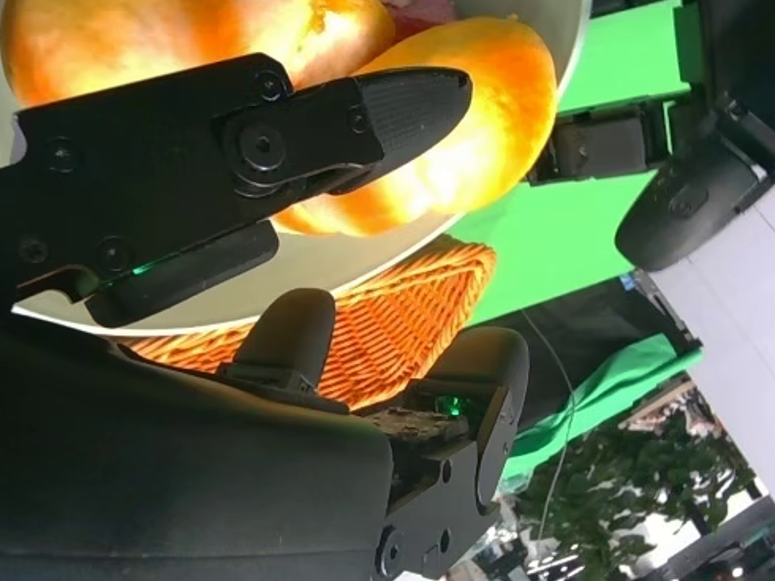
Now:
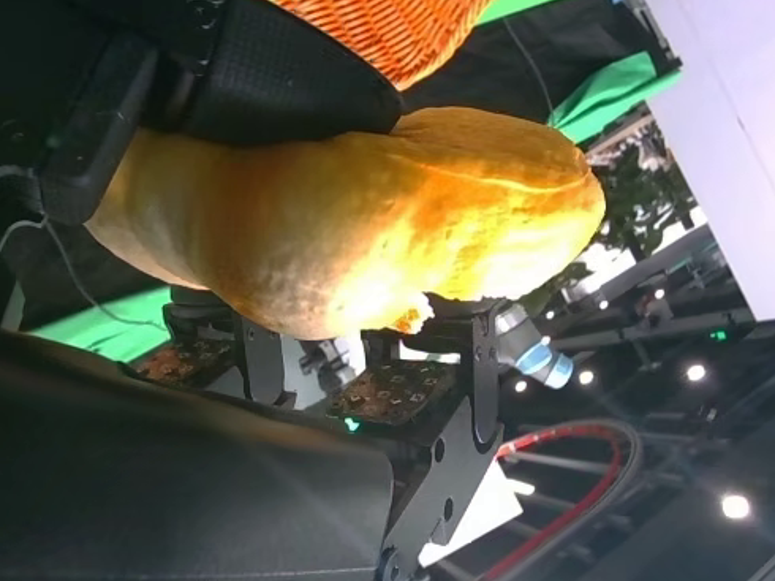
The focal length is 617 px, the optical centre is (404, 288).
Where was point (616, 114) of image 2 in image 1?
[646, 389]
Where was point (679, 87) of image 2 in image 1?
[716, 355]
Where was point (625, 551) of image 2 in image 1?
out of view
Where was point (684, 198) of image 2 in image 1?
[744, 465]
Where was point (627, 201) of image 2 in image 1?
[682, 467]
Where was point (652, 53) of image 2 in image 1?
[669, 334]
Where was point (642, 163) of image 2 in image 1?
[691, 429]
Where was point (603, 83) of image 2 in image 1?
[623, 363]
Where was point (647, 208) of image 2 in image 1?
[705, 475]
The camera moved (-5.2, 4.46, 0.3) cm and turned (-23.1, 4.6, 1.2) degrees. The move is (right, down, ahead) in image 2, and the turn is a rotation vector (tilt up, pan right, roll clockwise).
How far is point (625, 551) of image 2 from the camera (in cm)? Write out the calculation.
In image 1: out of view, so can't triangulate
Depth by eye ≈ 367.3 cm
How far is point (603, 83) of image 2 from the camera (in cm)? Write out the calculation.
In image 1: (623, 363)
Lens distortion: small
Corrected for the turn = (623, 363) rotated by (23.1, -4.6, -1.2) degrees = (573, 106)
Shift in x = 573 − 603 = -30 px
Pixels from centre = 573 − 404 = 169 px
Depth = (focal length × move right − pixels from centre × move ahead) / shift = (617 × (-5.2) − 169 × 0.3) / (-30) = (-3208.4 − 50.7) / (-30) = -3259.1 / (-30) = 108.6 cm
